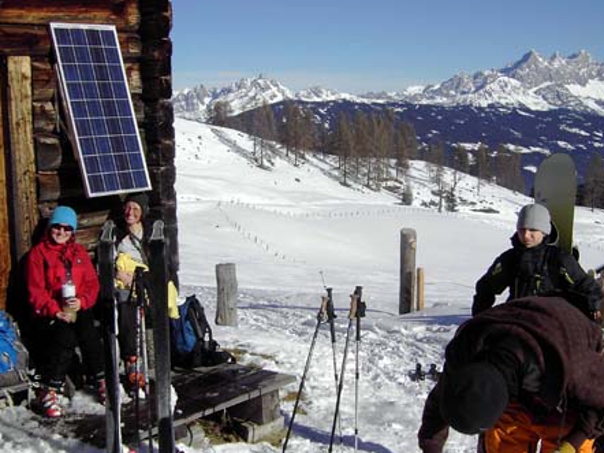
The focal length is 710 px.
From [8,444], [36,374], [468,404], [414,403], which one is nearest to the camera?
[468,404]

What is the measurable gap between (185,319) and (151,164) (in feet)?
5.69

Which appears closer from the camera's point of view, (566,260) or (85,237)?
(566,260)

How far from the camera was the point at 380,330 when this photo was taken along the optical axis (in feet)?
33.5

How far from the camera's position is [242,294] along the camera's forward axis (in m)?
14.8

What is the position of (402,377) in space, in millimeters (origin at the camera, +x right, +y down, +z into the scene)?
(1140, 1710, 8140)

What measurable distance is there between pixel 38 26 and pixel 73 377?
315 cm

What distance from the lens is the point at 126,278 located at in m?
6.64

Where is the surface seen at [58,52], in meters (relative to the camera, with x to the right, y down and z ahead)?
(-2.21, -1.57, 6.37)

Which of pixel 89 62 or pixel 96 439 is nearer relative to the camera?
pixel 96 439

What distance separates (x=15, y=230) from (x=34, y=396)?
1483 mm

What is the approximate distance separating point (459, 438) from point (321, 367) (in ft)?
6.99

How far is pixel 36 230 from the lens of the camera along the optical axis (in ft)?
21.2

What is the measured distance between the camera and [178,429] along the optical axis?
5618mm

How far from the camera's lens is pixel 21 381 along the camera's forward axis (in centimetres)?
575

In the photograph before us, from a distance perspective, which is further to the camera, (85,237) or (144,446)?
(85,237)

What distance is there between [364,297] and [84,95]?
1012cm

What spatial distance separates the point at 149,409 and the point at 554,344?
243 cm

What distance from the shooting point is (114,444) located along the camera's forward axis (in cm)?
412

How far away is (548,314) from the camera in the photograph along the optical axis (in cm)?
341

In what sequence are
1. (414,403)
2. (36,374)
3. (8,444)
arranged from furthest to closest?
1. (414,403)
2. (36,374)
3. (8,444)

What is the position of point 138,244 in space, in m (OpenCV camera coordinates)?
(-1.60, 0.17, 6.91)

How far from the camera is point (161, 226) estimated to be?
3.94 meters
